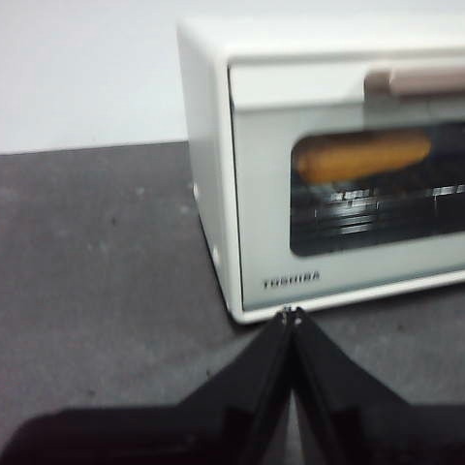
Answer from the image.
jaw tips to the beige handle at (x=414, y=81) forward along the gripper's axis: 13.9 centimeters
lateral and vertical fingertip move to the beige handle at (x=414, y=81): right by 6.3 centimeters, then up by 6.4 centimeters
